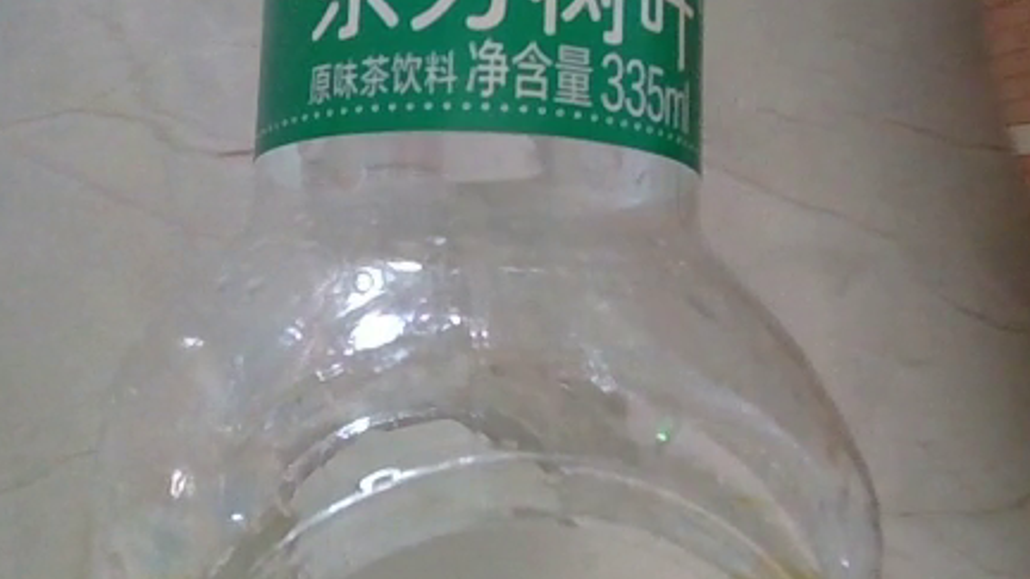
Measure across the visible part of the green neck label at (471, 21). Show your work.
True size ≈ 4.1 cm
Opposite edges: (264, 13), (703, 30)
Size in pixels = √((703 − 264)² + (30 − 13)²) = 439 px
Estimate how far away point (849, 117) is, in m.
0.12
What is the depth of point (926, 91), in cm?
12.5
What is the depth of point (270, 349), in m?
0.07
